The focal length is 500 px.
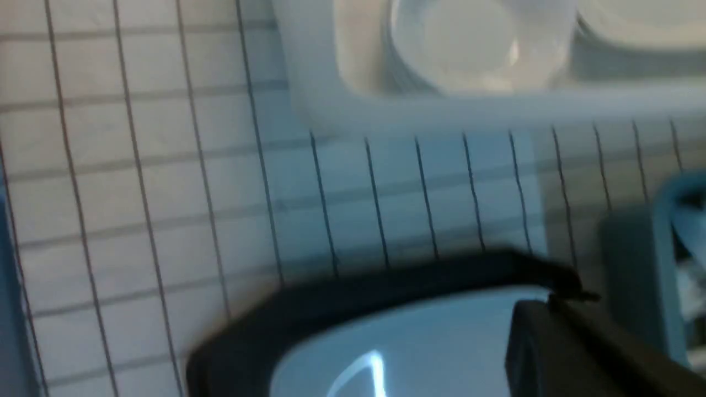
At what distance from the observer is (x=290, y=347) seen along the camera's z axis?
1.076ft

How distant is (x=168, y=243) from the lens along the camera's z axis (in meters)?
0.33

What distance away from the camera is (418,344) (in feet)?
1.21

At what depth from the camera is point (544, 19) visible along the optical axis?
0.34 metres

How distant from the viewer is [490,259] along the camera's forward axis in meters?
0.38

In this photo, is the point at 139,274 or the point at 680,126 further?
the point at 680,126

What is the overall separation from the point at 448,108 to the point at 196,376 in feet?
0.77

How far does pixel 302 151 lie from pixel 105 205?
130 millimetres

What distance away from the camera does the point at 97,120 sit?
0.32 metres

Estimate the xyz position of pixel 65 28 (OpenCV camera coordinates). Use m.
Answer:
(-0.185, -0.112, 0.311)

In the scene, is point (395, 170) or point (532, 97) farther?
point (395, 170)

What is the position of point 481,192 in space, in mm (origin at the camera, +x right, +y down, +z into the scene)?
(92, -12, 390)

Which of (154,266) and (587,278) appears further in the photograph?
(587,278)

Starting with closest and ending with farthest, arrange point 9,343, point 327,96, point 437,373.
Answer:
point 327,96, point 9,343, point 437,373

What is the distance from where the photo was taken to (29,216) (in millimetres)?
303

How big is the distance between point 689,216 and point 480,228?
179 millimetres

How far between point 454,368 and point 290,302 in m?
0.14

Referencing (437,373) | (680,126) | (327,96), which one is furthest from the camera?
(680,126)

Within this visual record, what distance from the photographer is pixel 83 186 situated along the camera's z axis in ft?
1.02

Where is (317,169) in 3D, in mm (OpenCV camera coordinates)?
(-32, -28, 353)

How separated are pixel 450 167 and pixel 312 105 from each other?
0.644 ft

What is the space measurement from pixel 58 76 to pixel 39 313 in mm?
146

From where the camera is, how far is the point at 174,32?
32.9cm
